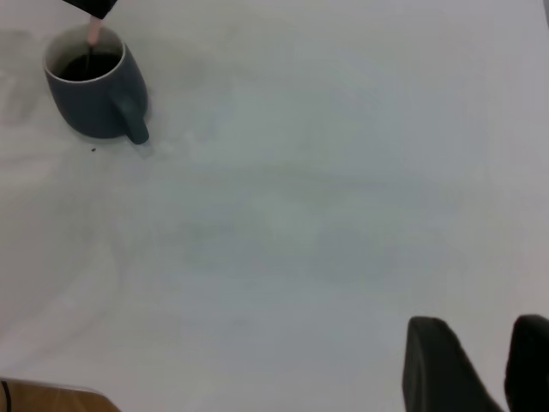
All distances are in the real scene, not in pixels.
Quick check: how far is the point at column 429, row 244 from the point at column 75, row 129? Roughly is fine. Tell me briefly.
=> Best guess: 0.39m.
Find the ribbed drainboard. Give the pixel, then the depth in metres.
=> I can't find the ribbed drainboard in this picture.
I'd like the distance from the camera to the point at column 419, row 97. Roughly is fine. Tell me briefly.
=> Somewhere near 0.62m.
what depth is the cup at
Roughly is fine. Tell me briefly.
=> Roughly 0.52m.
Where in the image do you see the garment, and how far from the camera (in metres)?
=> I don't see any garment in this image.
